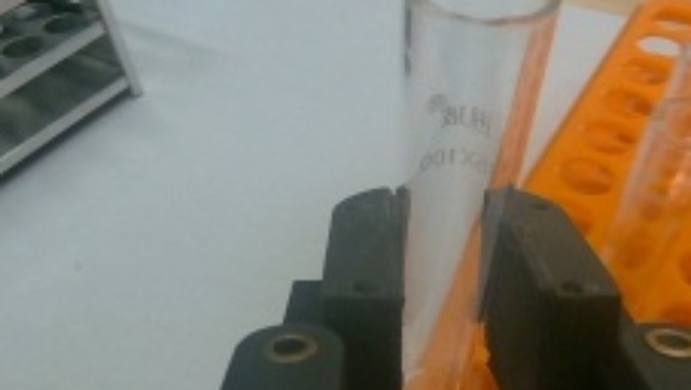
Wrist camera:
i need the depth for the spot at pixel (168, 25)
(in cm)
41.2 cm
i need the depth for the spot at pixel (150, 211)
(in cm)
29.3 cm
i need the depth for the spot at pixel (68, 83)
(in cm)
33.5 cm
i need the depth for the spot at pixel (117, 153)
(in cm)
32.4 cm
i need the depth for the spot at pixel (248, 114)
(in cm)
33.9 cm
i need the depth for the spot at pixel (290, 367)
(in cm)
6.9 cm
